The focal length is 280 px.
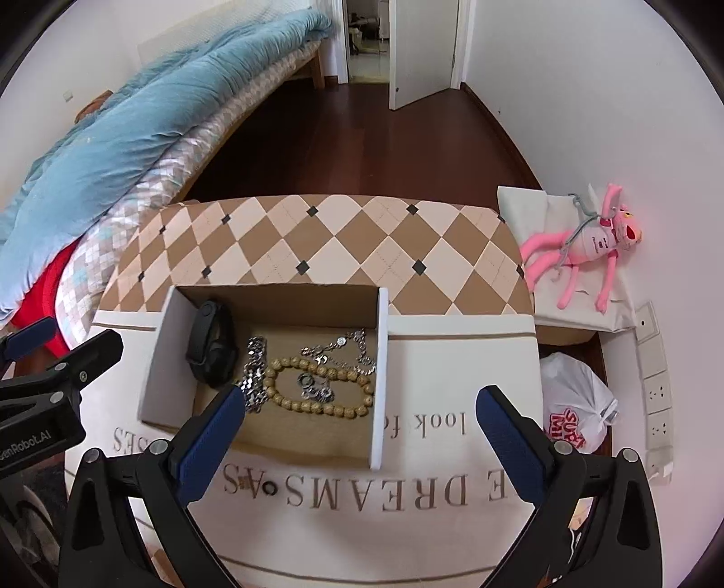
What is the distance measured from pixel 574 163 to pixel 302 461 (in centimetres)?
106.5

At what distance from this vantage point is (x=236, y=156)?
46.53 inches

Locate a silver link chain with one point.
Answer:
(256, 371)

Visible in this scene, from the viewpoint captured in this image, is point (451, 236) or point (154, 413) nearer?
point (154, 413)

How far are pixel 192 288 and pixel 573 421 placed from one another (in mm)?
690

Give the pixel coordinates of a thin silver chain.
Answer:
(344, 351)

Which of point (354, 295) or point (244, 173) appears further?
point (244, 173)

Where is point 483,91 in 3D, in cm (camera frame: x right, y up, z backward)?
(78.7, 138.1, -124.6)

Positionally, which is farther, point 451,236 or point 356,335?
point 451,236

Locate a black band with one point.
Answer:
[213,346]

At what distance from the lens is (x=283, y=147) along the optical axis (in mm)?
1185

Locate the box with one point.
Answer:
[383, 362]

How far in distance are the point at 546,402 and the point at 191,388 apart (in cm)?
66.7

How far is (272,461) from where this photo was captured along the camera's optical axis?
20.2 cm

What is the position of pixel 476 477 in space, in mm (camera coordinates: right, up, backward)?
(98, -143, -188)

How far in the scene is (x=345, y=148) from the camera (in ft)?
3.765

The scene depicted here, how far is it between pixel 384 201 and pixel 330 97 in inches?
68.77

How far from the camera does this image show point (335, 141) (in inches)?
46.42

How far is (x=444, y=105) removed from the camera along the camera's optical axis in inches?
55.01

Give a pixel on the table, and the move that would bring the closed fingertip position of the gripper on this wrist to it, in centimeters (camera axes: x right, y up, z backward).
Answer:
(344, 244), offset (-1.8, 10.5, -17.0)

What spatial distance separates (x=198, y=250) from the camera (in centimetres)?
31.0

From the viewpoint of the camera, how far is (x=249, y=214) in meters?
0.331

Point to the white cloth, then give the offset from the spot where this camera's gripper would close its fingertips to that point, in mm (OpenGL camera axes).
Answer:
[453, 362], offset (82, -12, -107)
